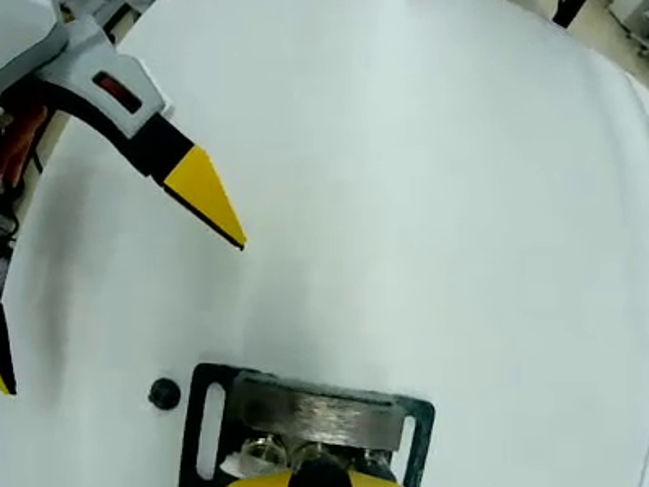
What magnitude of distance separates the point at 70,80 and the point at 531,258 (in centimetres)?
27.9

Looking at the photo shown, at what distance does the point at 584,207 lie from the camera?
0.23 meters

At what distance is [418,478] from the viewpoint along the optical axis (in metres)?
0.16

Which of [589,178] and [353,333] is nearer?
[353,333]

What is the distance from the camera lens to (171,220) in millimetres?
203

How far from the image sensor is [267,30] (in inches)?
10.66

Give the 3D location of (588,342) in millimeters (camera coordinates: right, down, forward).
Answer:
(200, 63, 196)

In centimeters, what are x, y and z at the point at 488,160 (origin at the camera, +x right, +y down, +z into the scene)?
(12.3, -6.7, 23.6)

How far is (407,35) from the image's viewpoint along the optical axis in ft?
0.92

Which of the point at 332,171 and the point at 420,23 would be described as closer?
the point at 332,171

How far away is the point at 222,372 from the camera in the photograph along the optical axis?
0.557 ft

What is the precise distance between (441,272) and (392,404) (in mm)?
94

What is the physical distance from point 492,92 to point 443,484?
0.31 meters

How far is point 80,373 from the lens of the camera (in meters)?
0.17

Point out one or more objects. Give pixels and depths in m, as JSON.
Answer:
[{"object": "black rubber stopper", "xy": [317, 479], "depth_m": 0.101}, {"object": "vise", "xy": [311, 416], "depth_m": 0.131}]

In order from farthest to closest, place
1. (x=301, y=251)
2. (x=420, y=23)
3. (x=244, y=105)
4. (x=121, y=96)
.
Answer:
(x=420, y=23), (x=244, y=105), (x=301, y=251), (x=121, y=96)

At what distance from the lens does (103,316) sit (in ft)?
0.59

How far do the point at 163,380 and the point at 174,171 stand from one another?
117 millimetres
